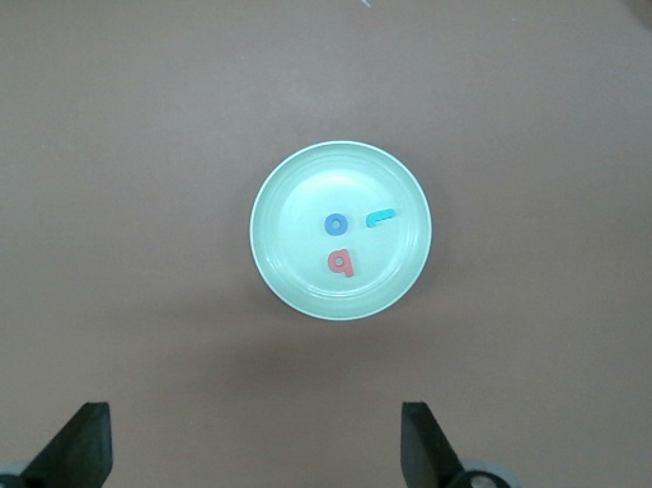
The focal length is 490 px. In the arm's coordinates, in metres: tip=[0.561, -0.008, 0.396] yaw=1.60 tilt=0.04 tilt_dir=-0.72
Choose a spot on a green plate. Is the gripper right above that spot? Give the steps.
Green plate: at (285, 240)
Spot straight below the gripper: (290, 239)
Error right in the picture ≈ -0.005 m
Error up in the picture ≈ -0.001 m
Picture right, in the arm's axes = (cos(yaw), sin(yaw)) = (cos(1.60), sin(1.60)) = (-0.029, 1.000)
Picture up, in the arm's axes = (-sin(yaw), cos(yaw)) = (-1.000, -0.029)
Move = error right * picture right + error up * picture up = -0.005 * (-0.029, 1.000) + (-0.001) * (-1.000, -0.029) = (0.001, -0.005) m
Target = tip + move = (0.561, -0.008) + (0.001, -0.005) = (0.562, -0.013) m
Length of the move = sqrt(0.001^2 + (-0.005)^2) = 0.005 m
Lined up (within 0.02 m)? 0.005 < 0.02, so yes
